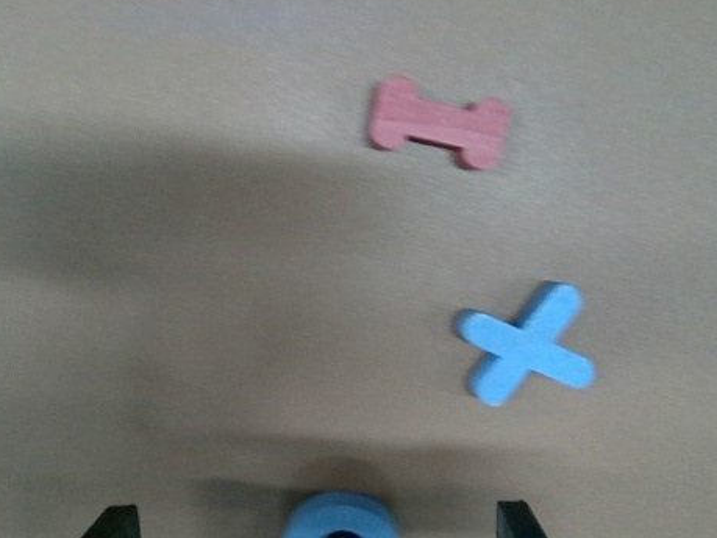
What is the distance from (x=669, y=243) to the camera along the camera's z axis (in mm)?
163

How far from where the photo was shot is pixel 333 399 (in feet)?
0.529

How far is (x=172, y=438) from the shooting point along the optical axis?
0.521 ft

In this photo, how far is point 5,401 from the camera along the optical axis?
0.501 feet

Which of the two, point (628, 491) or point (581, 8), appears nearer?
point (581, 8)

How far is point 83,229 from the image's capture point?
149mm

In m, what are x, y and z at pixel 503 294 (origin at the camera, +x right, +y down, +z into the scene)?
(0.039, 0.007, 0.161)

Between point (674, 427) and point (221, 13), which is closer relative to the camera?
point (221, 13)

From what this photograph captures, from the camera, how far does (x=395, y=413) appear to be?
0.163 meters

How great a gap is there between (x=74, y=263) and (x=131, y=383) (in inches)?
1.33

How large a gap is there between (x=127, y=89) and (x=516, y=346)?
11.5 cm

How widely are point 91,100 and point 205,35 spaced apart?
1.23 inches

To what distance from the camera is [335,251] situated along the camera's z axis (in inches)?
6.13

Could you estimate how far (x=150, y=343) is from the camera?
15.5cm

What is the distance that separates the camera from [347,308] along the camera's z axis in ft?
0.519

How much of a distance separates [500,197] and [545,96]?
0.028 metres

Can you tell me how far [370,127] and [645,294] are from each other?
3.47 inches

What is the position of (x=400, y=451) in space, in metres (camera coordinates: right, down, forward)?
(0.012, 0.050, 0.165)

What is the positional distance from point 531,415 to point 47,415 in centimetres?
13.0

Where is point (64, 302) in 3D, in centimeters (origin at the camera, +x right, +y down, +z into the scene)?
(-7.4, 0.9, 15.1)
